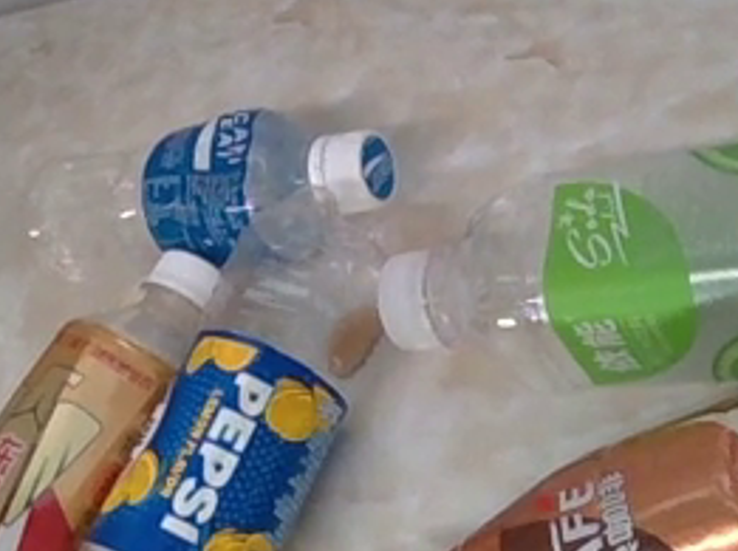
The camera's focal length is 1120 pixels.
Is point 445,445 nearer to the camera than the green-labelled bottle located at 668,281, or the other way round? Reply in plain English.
Between the green-labelled bottle located at 668,281 and point 445,445, the lens is nearest to the green-labelled bottle located at 668,281.
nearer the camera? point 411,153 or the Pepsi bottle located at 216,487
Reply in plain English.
From the camera's viewpoint, the closer of point 411,153 and the Pepsi bottle located at 216,487 is the Pepsi bottle located at 216,487.
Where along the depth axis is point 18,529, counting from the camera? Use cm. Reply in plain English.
Point 18,529 lies at roughly 35.6 centimeters from the camera.
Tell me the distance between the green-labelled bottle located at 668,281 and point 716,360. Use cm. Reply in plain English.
The actual distance between the green-labelled bottle located at 668,281 and point 716,360 is close to 3.2 centimeters.
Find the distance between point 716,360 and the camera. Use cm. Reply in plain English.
The range from the camera to point 716,360 is 30.9 centimeters.
